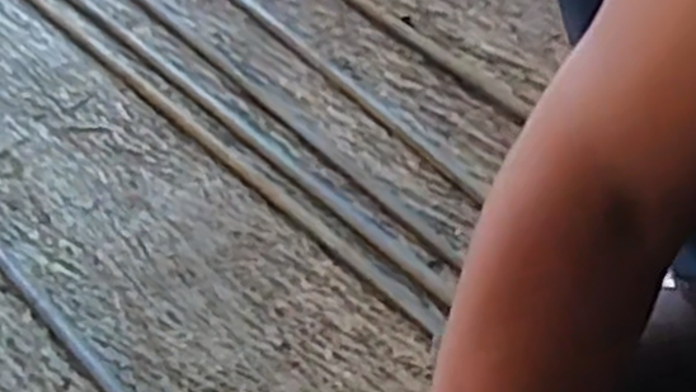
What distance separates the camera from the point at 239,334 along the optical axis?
57.5cm

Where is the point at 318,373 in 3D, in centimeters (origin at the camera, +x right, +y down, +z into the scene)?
(-1.9, 11.1, 55.8)

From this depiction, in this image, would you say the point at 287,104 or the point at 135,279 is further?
the point at 287,104

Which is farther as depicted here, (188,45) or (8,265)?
(188,45)

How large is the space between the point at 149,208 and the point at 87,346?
0.126 metres

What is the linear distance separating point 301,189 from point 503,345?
1.080ft

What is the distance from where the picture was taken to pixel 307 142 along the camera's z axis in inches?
28.19

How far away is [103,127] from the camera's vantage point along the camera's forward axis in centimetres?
71.6

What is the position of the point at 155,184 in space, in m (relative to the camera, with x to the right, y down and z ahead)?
(-0.142, -0.008, 0.673)

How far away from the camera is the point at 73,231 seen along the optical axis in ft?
2.085

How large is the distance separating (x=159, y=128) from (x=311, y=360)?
9.81 inches

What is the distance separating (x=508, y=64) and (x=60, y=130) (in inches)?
14.86

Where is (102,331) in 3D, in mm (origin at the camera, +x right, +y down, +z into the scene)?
(-158, 87, 573)

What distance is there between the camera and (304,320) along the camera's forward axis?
588 mm

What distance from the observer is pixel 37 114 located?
28.46 inches

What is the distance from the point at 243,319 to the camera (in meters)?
0.585

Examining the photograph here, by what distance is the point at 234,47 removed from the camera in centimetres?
80.0

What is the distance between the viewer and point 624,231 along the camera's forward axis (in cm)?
35.2

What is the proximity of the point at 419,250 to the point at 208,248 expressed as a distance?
147 millimetres

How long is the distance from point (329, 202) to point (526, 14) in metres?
0.309
